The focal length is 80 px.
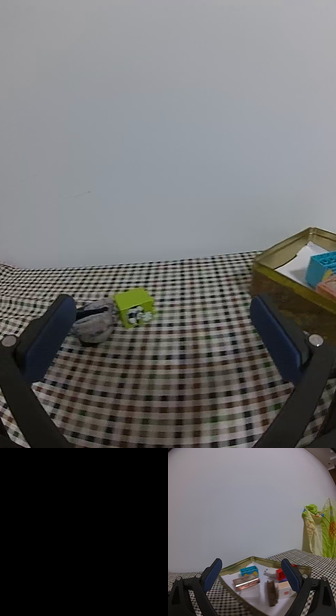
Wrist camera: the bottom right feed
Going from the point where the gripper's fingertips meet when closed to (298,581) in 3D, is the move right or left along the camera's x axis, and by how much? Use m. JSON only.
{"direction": "right", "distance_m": 0.046}

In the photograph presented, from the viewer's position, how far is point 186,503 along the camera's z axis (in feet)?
1.045

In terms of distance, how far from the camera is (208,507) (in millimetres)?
357

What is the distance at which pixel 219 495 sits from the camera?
0.366m

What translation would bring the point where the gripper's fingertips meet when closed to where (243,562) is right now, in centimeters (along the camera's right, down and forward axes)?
(-4.1, 9.7, 21.7)

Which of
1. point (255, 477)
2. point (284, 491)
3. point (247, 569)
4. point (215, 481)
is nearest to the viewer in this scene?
point (247, 569)

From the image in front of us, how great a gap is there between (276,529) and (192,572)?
1.880ft

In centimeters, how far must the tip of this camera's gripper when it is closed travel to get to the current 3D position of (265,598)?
14.0

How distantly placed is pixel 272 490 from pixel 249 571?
46.0 cm

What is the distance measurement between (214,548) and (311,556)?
0.520 m

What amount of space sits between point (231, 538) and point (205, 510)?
206 millimetres

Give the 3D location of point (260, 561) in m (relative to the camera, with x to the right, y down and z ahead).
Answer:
(0.041, 0.135, 0.343)

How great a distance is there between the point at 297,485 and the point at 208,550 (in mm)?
781

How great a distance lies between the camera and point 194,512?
337 millimetres

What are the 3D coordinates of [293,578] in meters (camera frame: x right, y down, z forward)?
(0.044, 0.048, 0.064)

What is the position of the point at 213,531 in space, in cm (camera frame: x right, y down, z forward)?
(-19.7, -0.4, 37.0)

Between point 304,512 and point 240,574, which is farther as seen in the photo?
point 304,512

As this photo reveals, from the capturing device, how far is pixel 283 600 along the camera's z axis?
0.434 feet

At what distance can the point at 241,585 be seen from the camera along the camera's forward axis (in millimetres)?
178

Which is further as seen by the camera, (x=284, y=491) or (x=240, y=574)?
(x=284, y=491)

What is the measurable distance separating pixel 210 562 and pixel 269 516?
41.6 centimetres

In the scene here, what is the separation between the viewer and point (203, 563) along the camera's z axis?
0.354 metres

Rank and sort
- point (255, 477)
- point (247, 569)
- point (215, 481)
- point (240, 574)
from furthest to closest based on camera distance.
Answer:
point (255, 477)
point (215, 481)
point (240, 574)
point (247, 569)

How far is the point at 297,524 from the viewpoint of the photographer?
50.3cm

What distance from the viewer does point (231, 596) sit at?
17.6cm

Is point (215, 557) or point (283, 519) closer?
point (215, 557)

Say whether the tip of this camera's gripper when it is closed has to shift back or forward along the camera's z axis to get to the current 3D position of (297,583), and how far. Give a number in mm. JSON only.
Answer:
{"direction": "back", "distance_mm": 71}
